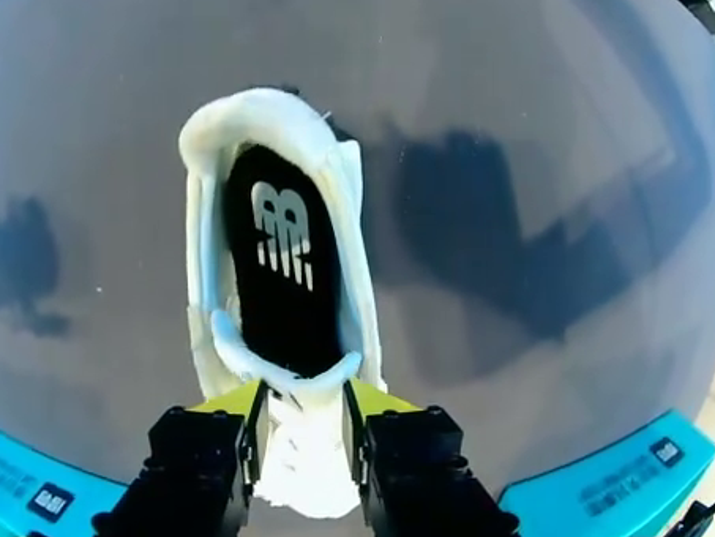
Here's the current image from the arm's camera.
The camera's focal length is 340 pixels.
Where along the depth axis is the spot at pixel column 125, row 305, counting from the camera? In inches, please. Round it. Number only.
8

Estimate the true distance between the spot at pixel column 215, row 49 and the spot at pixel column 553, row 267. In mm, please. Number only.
301

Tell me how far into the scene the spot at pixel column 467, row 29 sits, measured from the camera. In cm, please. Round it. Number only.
19

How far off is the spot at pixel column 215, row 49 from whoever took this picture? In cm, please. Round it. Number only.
18

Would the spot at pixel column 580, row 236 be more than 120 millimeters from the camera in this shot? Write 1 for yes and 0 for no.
1

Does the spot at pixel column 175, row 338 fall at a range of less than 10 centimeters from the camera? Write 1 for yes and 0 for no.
0

